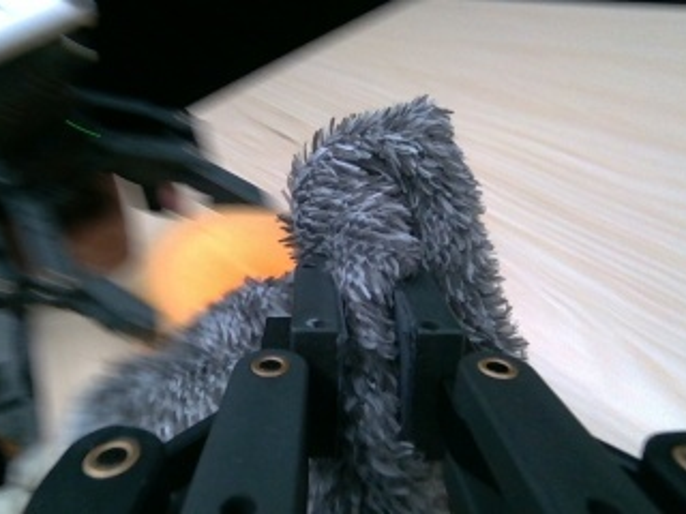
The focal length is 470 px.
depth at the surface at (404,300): 3.3 inches
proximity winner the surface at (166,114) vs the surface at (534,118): the surface at (166,114)
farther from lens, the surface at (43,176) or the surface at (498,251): the surface at (498,251)
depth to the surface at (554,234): 10.7 inches
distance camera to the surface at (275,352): 2.8 inches
